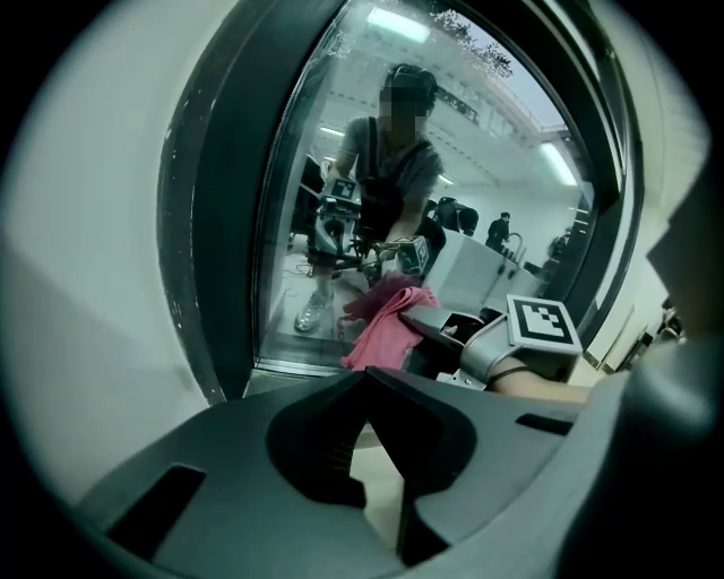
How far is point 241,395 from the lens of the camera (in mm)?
168

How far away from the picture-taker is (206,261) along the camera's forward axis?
0.283 ft

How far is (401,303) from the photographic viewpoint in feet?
0.733

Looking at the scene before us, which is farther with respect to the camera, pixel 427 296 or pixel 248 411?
pixel 427 296

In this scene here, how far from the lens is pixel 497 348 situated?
107mm

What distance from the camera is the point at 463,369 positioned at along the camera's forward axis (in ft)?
0.395

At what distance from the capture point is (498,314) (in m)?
0.134

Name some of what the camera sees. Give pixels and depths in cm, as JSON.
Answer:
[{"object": "cloth", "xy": [385, 322], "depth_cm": 21.6}]

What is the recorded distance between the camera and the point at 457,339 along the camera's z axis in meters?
0.149

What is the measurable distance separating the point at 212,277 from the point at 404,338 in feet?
0.647

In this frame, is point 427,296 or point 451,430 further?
point 427,296

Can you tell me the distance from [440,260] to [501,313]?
1.129m

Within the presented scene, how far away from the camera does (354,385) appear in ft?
0.287

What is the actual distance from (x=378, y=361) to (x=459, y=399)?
0.471 feet

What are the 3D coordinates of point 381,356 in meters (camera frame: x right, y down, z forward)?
(0.024, 0.082, 0.194)

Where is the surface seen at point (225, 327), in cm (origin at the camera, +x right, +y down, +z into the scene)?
(-12.0, 3.4, 12.5)

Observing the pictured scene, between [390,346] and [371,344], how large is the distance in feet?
0.079

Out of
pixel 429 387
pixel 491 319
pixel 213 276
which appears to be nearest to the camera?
pixel 429 387
